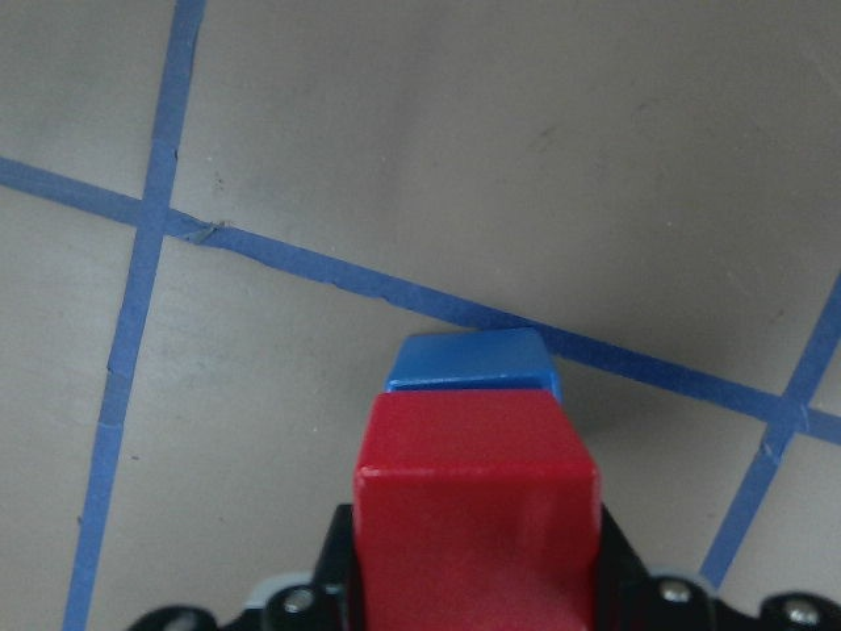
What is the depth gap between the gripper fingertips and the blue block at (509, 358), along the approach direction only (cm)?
Around 2.7 cm.

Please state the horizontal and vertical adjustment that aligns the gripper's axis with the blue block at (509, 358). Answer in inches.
Right: 0.5 in; up: 1.7 in.

